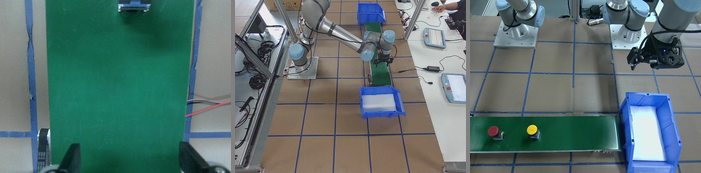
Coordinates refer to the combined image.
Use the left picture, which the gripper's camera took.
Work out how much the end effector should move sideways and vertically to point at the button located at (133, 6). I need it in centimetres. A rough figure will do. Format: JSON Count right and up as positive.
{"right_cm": 0, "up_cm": 13}
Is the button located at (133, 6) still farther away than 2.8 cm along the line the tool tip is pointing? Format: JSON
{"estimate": false}
